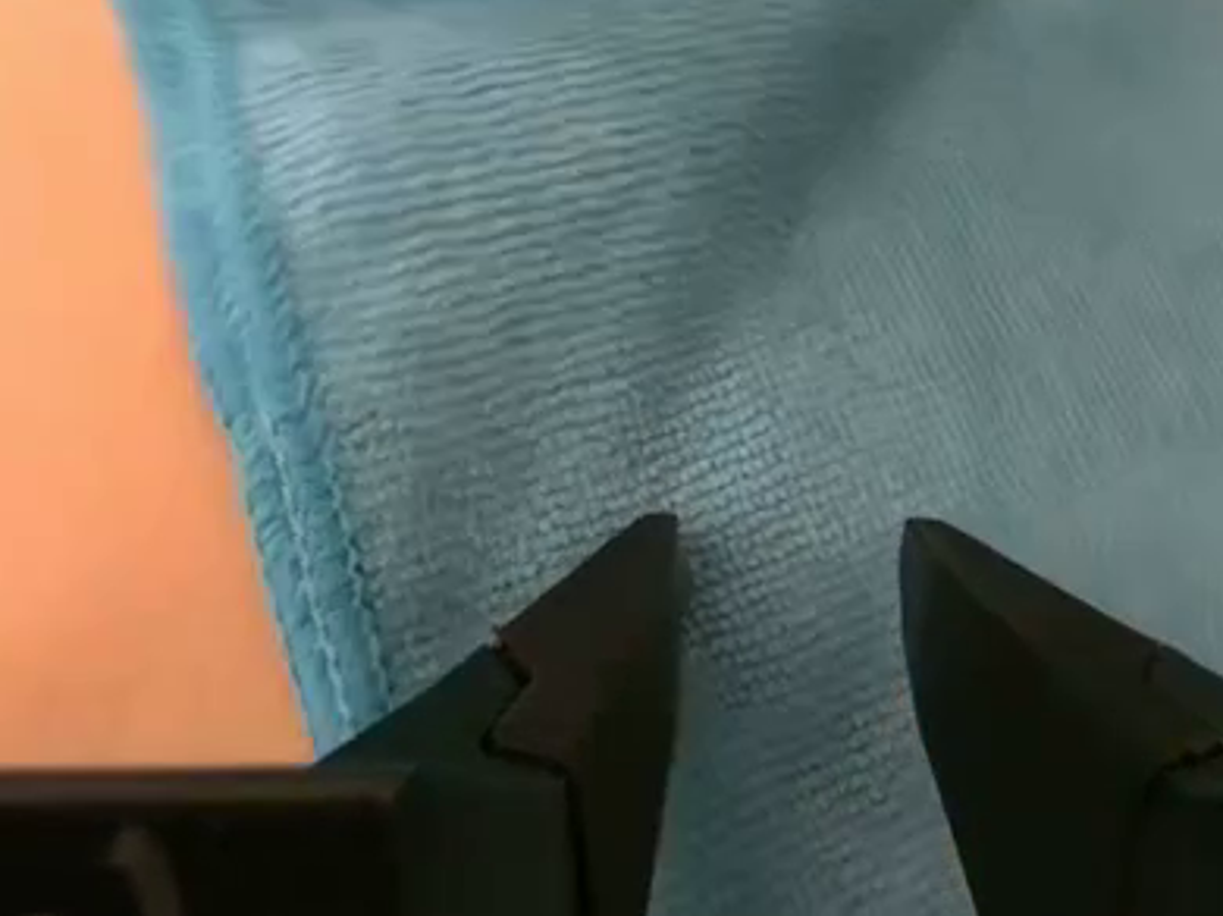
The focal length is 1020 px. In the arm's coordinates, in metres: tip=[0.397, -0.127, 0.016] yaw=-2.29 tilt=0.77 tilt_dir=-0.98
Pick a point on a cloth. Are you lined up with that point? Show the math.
Cloth: pixel (810, 174)
Where the gripper would land if it went straight down: (782, 568)
Error right in the image ≈ 0.004 m
Error up in the image ≈ 0.050 m
Image right, in the arm's axes = (cos(yaw), sin(yaw)) = (cos(-2.29), sin(-2.29)) = (-0.659, -0.752)
Image up, in the arm's axes = (-sin(yaw), cos(yaw)) = (0.752, -0.659)
Move = error right × image right + error up × image up = 0.004 × (-0.659, -0.752) + 0.050 × (0.752, -0.659) = (0.035, -0.036) m
Target = tip + move = (0.397, -0.127) + (0.035, -0.036) = (0.432, -0.163) m
Length of the move = √(0.035² + (-0.036)²) = 0.050 m
Lined up (within 0.02 m)? 0.050 ≥ 0.02, so no
